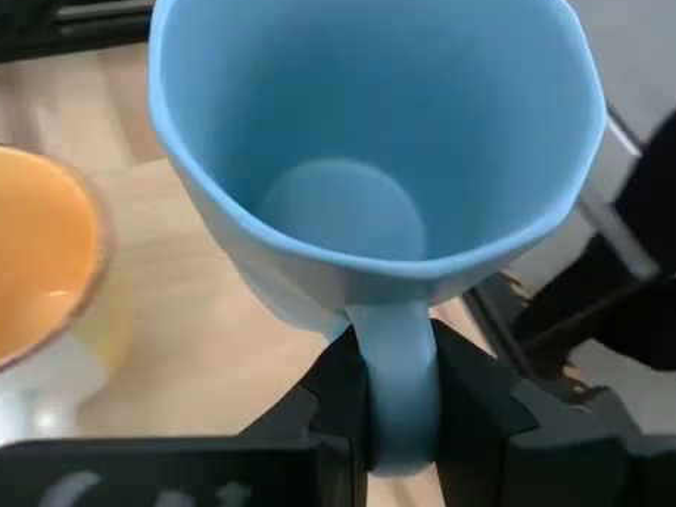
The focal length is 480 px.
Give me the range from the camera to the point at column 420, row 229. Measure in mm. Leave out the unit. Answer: 141
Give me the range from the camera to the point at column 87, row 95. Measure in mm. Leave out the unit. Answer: 356
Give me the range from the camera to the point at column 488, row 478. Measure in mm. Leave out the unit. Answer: 64
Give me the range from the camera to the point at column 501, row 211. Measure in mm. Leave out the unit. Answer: 112
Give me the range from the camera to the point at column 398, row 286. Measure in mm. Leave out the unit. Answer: 76
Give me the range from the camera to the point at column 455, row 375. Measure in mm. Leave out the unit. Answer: 77
